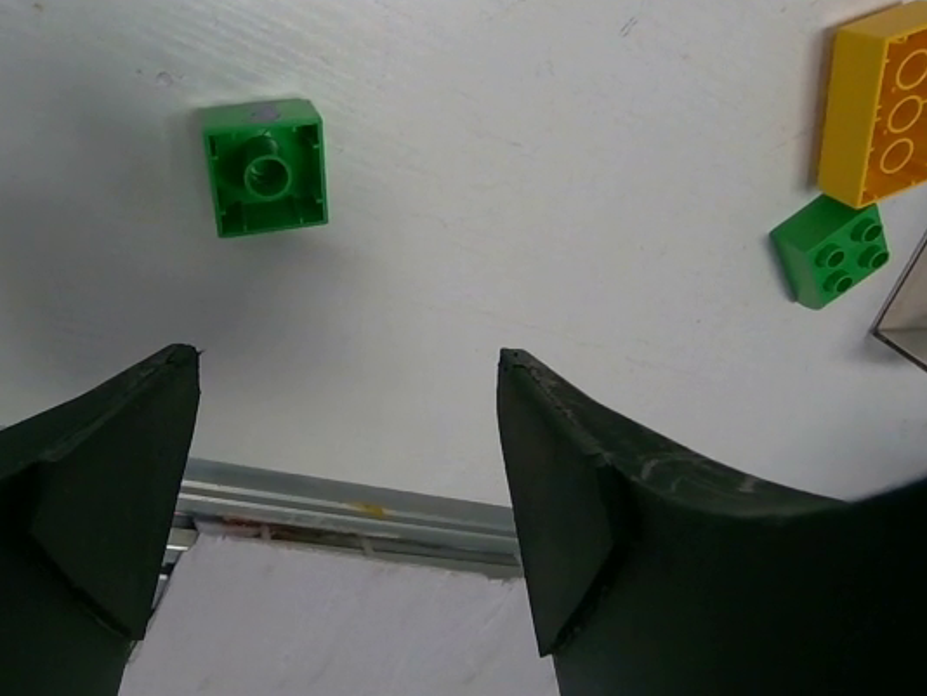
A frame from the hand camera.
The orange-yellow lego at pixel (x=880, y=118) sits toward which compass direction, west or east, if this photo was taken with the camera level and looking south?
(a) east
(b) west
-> (b) west
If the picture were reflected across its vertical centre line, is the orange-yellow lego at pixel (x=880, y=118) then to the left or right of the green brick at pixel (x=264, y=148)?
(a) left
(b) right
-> (a) left
